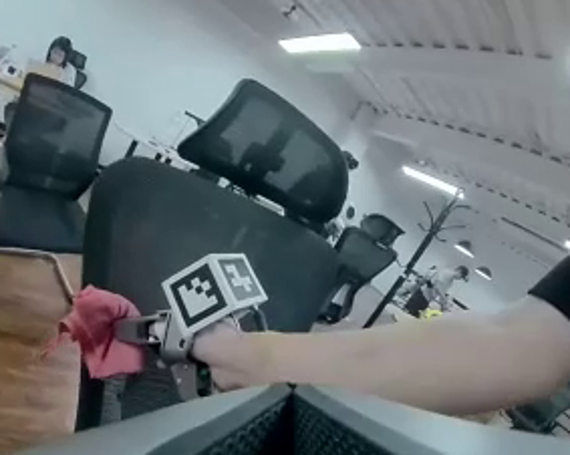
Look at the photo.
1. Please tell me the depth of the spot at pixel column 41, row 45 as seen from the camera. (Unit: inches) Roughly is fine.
Somewhere near 97 in.
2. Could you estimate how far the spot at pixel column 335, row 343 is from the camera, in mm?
I'd estimate 289 mm.
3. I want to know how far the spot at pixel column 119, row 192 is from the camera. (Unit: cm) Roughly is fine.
Roughly 38 cm from the viewpoint.
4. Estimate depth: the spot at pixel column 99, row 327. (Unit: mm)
About 338 mm.
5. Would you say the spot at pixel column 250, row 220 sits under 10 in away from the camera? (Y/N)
N.
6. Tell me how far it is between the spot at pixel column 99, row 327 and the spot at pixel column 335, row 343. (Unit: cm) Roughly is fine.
Approximately 29 cm.
